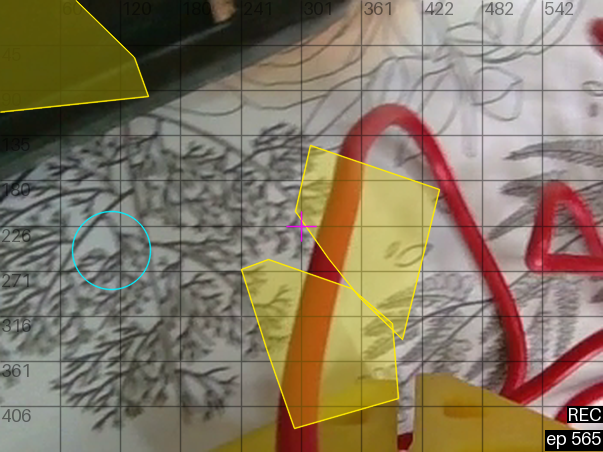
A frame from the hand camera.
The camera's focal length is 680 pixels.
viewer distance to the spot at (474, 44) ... 108 mm
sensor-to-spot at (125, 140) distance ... 98 mm
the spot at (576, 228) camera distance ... 110 mm
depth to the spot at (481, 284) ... 107 mm
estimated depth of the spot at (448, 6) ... 107 mm
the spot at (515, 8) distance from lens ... 109 mm
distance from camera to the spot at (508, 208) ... 108 mm
